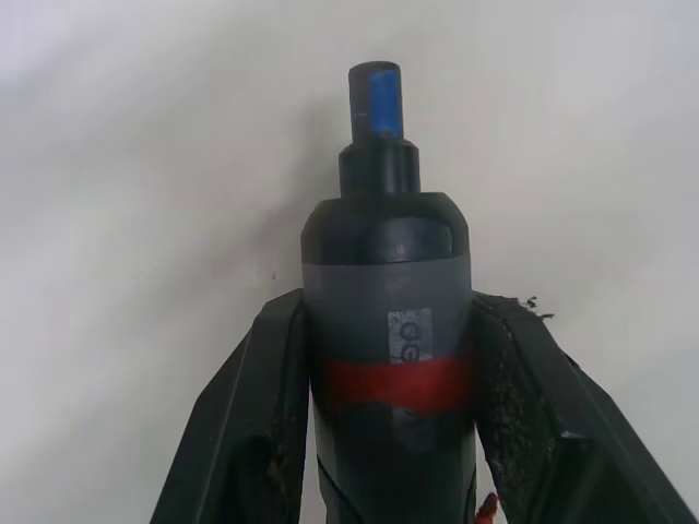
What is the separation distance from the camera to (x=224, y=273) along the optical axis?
117 mm

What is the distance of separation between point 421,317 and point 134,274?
0.275 feet

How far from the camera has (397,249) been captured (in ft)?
0.25

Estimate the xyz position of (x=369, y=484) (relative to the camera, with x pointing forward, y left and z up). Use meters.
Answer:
(0.079, -0.004, -0.040)

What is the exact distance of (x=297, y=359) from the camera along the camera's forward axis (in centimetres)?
7.6

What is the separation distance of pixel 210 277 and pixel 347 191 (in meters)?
0.05

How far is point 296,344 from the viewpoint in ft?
0.25

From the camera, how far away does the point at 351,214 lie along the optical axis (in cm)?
8.0

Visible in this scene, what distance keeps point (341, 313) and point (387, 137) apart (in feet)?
0.12

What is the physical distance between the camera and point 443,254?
78 mm

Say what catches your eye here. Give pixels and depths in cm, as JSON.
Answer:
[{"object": "electric screwdriver", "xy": [388, 318], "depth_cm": 7.6}]

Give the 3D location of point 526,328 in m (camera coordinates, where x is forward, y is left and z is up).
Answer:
(0.074, -0.030, -0.011)

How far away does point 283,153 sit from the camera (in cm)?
11.4

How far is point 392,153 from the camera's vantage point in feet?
0.27

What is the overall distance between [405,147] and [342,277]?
29mm

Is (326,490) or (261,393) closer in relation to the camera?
(261,393)

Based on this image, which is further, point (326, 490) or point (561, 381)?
point (326, 490)
